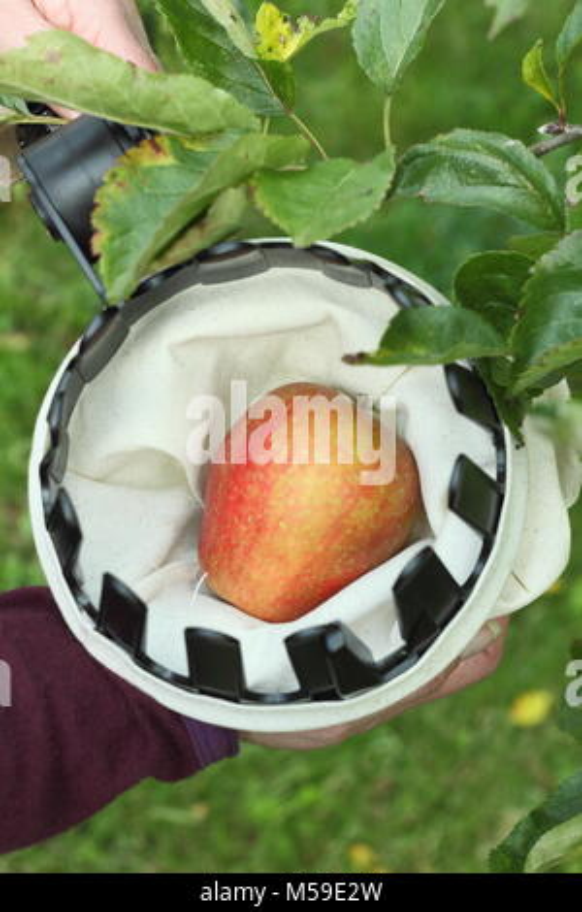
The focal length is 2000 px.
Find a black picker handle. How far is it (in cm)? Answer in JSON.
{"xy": [72, 177], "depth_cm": 61.7}
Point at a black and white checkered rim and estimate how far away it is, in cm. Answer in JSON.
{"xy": [311, 645], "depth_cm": 66.2}
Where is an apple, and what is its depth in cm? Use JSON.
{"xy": [303, 503], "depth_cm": 69.8}
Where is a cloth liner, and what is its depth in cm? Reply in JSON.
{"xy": [169, 489], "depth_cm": 73.6}
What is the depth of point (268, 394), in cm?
71.3
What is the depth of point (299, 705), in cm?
66.5
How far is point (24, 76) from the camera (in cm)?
54.1
